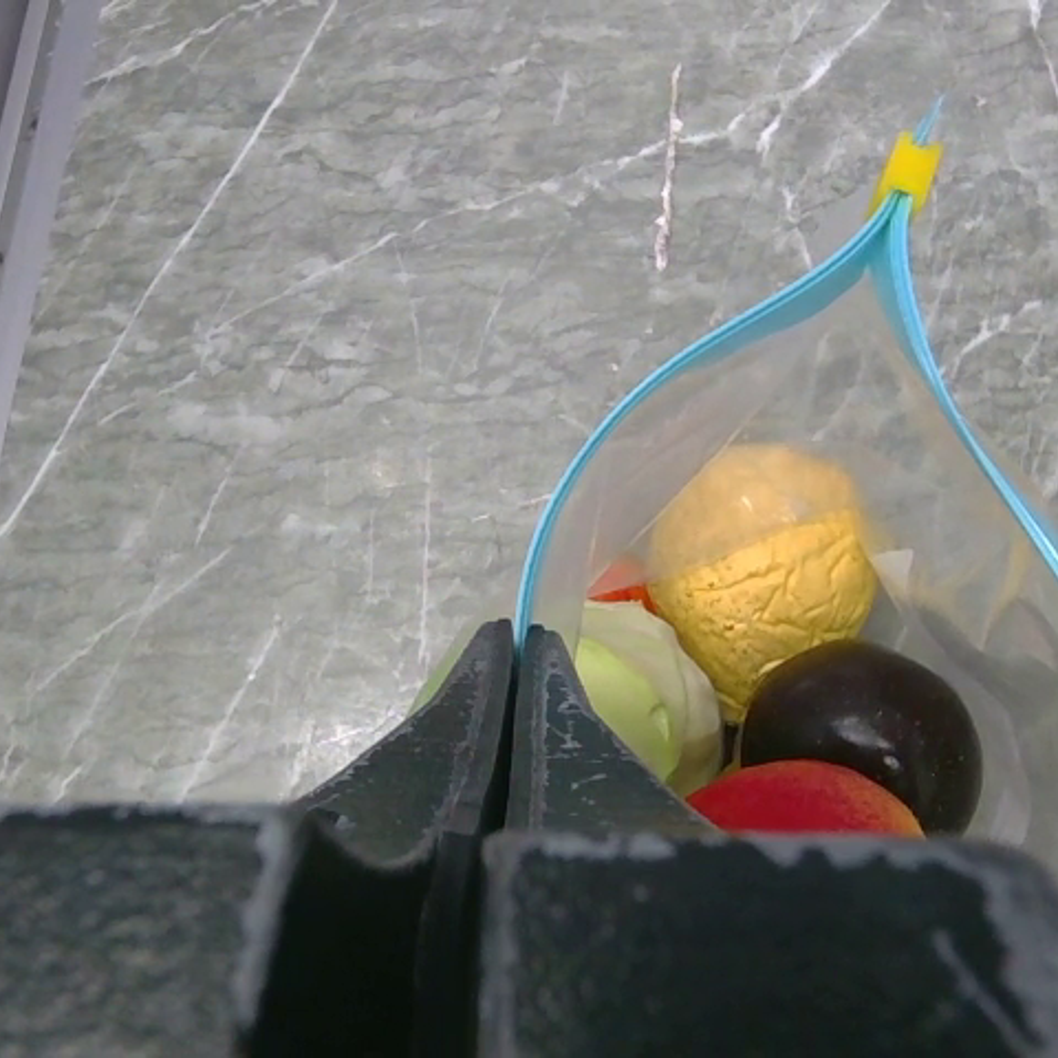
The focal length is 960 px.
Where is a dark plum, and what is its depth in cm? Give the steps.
Position in the image: (858, 710)
Edges: (757, 686), (981, 767)
Size in the image = √((981 − 757)² + (767 − 686)²) = 238 px
Physical size ≈ 6.1 cm
Distance = focal length × physical size / size in the image = 960 × 6.1 / 238 = 24.6 cm
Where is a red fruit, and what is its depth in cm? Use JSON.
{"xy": [792, 794], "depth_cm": 20.9}
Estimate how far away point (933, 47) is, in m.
0.43
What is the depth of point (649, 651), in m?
0.26
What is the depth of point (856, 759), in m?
0.24
